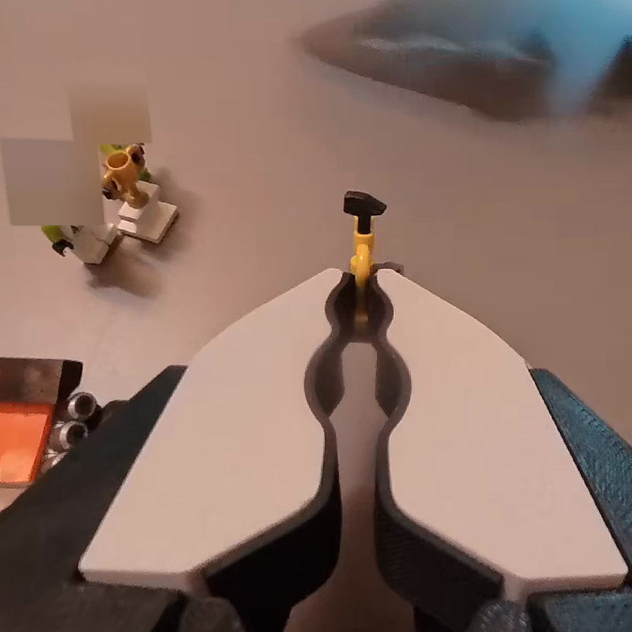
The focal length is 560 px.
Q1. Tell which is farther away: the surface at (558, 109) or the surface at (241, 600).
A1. surface at (558, 109)

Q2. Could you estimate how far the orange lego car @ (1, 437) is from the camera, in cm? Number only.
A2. 15.1

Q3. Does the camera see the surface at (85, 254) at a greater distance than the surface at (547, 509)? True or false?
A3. true

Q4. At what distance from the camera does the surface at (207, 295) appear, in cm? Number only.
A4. 20.0

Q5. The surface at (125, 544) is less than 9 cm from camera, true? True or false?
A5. true

